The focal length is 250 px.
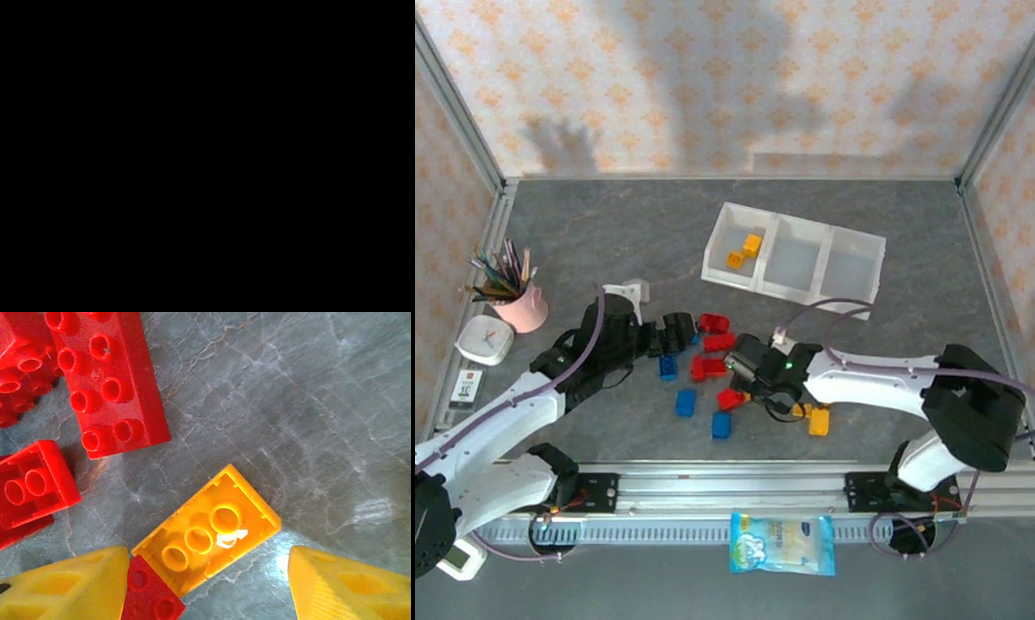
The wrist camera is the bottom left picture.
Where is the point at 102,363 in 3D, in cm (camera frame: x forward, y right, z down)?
(9.6, -4.1, -3.8)

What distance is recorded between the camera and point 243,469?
0.355 feet

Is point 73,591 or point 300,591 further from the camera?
point 300,591

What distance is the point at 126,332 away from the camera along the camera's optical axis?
3.74 inches

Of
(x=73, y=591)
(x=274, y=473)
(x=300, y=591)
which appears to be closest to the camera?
(x=73, y=591)

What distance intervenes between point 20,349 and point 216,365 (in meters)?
0.076

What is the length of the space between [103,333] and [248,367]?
0.056 m

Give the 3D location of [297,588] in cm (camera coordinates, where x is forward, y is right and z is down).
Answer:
(8.6, 3.1, 4.3)

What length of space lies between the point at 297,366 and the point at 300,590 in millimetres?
80

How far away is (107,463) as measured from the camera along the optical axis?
12.8 centimetres

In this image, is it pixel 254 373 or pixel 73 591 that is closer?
pixel 73 591

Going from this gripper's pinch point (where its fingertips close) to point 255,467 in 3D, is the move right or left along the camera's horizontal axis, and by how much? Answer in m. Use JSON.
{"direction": "right", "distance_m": 0.020}

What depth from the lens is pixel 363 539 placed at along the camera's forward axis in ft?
0.326

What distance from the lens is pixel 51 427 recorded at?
0.134m

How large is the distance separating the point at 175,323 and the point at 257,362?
0.038 m

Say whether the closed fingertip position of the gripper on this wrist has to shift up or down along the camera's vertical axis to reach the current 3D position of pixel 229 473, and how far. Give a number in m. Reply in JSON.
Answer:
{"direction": "up", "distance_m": 0.031}

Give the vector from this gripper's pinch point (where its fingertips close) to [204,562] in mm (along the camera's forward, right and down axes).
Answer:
(20, -2, 9)

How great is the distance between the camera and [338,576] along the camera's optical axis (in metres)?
0.069

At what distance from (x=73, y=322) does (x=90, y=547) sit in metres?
0.114

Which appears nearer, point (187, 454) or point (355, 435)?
point (355, 435)

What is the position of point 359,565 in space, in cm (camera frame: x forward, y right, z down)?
(7.4, 4.5, 3.0)

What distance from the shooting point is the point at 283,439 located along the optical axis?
101mm

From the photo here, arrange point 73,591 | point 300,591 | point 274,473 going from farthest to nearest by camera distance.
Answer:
point 274,473 > point 300,591 > point 73,591

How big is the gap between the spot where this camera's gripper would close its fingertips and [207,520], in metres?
0.019

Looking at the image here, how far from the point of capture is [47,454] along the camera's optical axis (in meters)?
0.109

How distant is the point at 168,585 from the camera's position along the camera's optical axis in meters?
0.113

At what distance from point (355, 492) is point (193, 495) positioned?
0.066m
